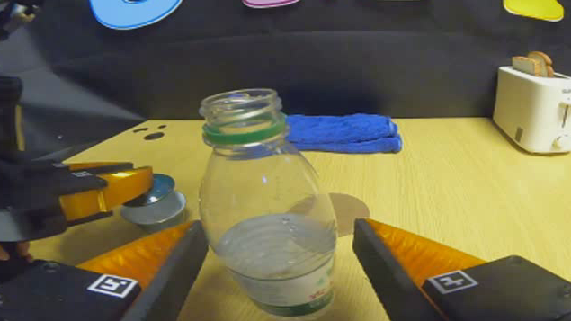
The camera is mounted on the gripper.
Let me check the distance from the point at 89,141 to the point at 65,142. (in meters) 0.091
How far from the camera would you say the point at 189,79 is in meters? 0.565
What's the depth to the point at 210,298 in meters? 0.207
